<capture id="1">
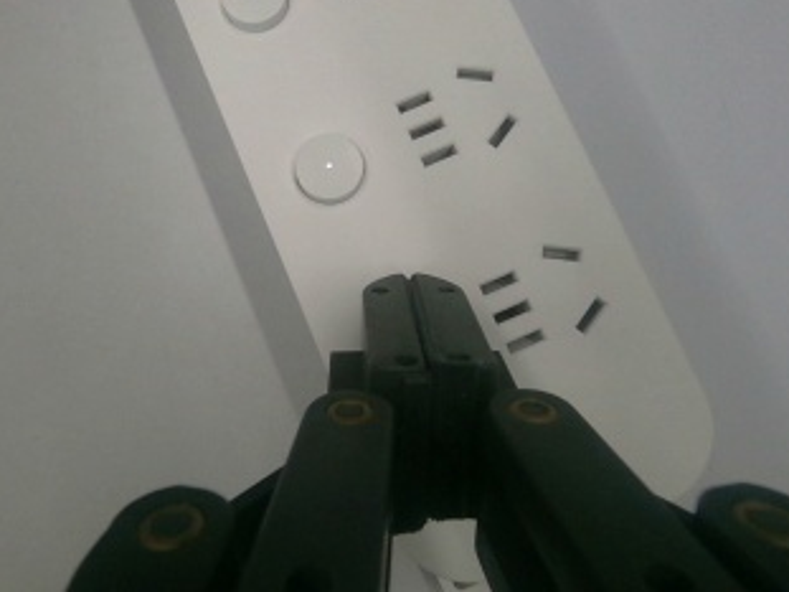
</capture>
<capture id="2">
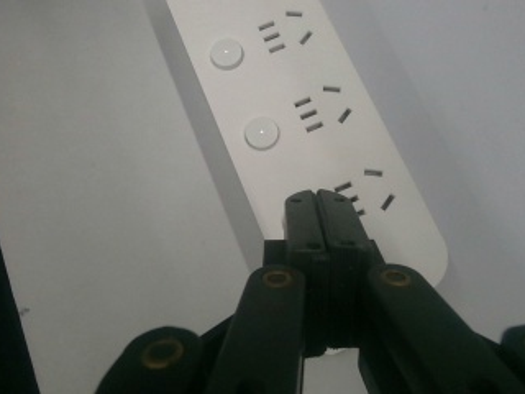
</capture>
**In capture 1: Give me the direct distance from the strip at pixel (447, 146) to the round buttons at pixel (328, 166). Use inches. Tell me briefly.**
Around 1 inch, point to point.

